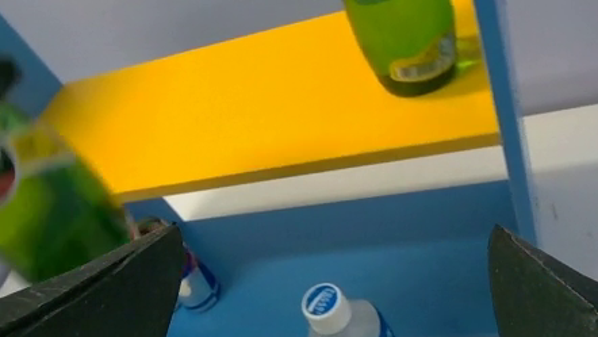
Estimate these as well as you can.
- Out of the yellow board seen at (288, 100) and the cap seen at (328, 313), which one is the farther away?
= yellow board
